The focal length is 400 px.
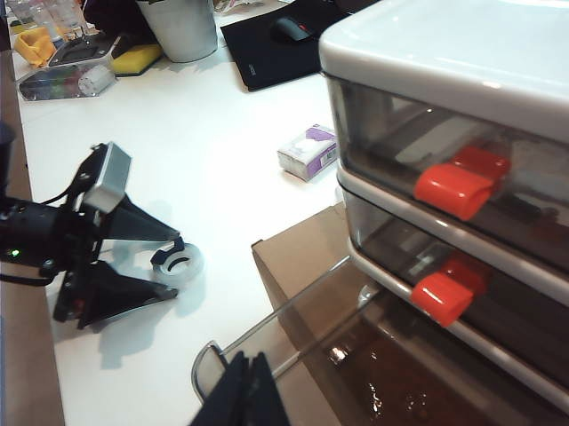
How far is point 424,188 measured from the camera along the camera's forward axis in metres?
0.117

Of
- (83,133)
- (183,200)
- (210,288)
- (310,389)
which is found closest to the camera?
(310,389)

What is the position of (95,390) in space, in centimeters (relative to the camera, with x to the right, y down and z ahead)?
(-15.9, 14.7, 33.4)

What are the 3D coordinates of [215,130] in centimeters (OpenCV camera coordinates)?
(-11.5, -12.6, 62.8)

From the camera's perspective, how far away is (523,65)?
9.6 centimetres

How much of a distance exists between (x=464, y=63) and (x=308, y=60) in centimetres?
66.8

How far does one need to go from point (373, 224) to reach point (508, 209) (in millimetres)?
64

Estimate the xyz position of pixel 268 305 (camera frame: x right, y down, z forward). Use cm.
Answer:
(-1.9, 8.5, 36.3)

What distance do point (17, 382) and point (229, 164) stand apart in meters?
0.330

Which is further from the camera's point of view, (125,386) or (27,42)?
(27,42)

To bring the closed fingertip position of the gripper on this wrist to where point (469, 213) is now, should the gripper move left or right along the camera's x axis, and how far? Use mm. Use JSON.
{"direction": "right", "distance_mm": 58}

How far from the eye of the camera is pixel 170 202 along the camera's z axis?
50.9 centimetres

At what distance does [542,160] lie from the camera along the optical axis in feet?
0.318

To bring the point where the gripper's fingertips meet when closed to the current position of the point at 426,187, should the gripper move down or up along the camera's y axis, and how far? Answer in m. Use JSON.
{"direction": "up", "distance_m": 0.044}

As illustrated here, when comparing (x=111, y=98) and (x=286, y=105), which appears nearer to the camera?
(x=286, y=105)

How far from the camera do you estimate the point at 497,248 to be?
121 millimetres

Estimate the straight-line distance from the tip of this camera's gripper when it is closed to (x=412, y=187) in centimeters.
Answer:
8.0

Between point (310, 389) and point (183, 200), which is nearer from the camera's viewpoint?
point (310, 389)

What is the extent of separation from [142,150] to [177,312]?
1.097 feet

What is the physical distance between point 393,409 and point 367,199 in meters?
0.108

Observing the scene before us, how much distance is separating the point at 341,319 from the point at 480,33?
168 millimetres

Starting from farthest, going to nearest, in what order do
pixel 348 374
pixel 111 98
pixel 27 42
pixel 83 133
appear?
pixel 27 42
pixel 111 98
pixel 83 133
pixel 348 374

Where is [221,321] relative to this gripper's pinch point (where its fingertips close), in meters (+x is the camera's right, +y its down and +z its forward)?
(-0.051, 0.061, 0.264)

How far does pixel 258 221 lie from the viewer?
0.451 meters

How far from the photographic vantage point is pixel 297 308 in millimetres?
248

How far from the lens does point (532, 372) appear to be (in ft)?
0.471

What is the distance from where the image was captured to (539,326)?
0.132 m
